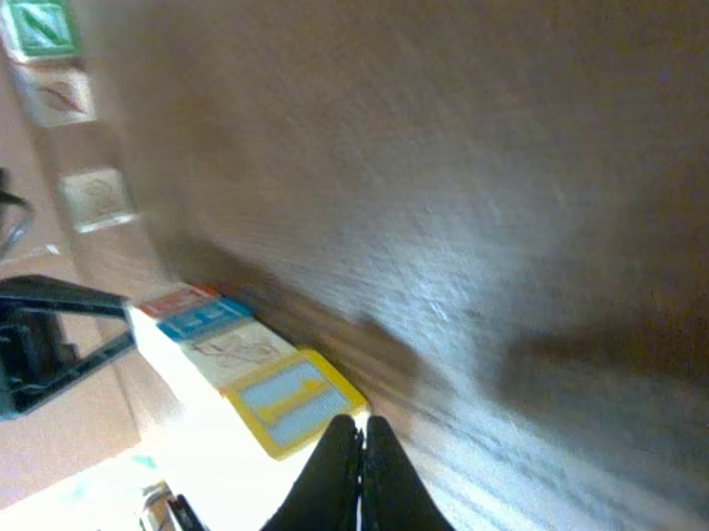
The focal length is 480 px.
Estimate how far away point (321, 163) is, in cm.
11.3
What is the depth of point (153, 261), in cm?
29.7
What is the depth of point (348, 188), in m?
0.107
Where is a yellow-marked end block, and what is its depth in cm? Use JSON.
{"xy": [290, 397], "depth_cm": 13.1}
